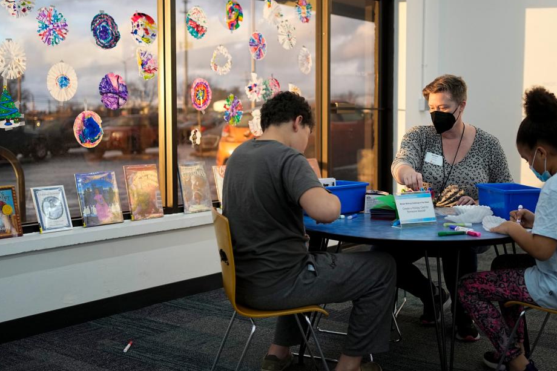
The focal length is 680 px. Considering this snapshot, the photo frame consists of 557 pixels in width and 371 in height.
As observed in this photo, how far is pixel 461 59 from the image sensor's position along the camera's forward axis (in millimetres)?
7049

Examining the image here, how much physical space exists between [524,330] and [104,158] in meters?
2.73

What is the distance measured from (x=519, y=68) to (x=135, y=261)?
437 cm

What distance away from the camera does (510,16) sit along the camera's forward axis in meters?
6.71

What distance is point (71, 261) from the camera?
4053mm

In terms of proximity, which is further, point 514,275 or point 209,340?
point 209,340

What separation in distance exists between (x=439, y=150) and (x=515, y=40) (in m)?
3.53

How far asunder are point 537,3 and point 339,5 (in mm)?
1990

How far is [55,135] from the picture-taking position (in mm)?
4152

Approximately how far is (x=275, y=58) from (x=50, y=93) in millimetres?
2071

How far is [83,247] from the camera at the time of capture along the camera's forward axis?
4.12m

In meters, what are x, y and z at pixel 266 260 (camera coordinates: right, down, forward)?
(-0.05, 0.31, 2.81)

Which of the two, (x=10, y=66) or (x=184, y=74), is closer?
(x=10, y=66)

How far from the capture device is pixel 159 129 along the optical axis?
15.5 feet

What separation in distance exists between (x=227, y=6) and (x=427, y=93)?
2.06m

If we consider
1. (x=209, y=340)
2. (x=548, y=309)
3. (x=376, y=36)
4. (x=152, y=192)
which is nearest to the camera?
(x=548, y=309)

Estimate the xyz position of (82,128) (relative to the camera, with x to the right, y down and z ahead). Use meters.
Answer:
(-1.23, -0.36, 4.29)

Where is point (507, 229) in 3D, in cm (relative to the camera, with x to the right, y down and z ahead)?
(93, 18, 273)

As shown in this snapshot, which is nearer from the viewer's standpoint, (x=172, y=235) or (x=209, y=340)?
(x=209, y=340)

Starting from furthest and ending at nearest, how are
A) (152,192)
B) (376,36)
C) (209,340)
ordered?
(376,36), (152,192), (209,340)

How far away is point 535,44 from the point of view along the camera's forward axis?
6.59 metres

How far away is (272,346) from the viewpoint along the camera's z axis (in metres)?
3.33

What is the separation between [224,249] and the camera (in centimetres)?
275
